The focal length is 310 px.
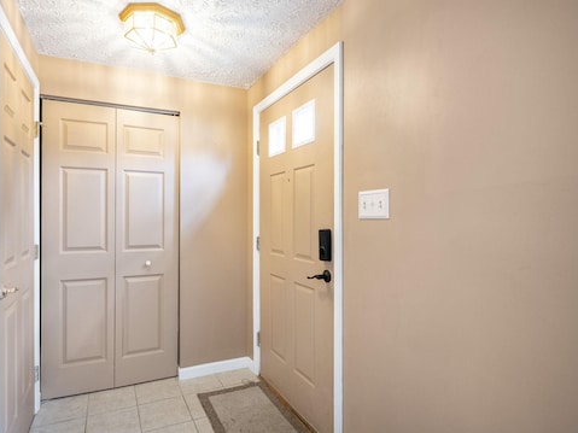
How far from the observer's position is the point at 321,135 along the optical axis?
72.9 inches

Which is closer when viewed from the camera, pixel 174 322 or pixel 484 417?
pixel 484 417

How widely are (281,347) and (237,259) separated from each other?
0.79 metres

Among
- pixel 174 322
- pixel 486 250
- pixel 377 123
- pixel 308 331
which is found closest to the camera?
pixel 486 250

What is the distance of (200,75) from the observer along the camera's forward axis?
2.38 meters

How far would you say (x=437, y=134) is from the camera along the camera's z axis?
4.07ft

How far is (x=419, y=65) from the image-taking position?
131cm

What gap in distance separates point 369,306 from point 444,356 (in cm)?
38

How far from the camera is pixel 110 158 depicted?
7.08ft

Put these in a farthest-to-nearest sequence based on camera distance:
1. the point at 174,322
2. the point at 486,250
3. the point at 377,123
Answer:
1. the point at 174,322
2. the point at 377,123
3. the point at 486,250

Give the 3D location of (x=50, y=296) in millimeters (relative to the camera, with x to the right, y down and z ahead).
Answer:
(-1659, 552, 1966)

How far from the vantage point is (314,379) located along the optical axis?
192 cm

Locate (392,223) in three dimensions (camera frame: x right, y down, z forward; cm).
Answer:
(44, 3, 142)

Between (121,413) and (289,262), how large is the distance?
4.85 feet

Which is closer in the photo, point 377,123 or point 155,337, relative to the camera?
point 377,123

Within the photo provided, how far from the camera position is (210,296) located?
2516mm

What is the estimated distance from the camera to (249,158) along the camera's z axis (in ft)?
8.74

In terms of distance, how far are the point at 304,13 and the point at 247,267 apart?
1.86 metres

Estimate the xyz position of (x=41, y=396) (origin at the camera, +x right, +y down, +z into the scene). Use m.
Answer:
(-1.70, 1.24, 1.94)

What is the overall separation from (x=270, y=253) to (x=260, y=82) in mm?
1380

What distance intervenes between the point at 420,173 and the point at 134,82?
212 centimetres

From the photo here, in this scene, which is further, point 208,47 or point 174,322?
point 174,322

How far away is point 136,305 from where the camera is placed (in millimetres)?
2263
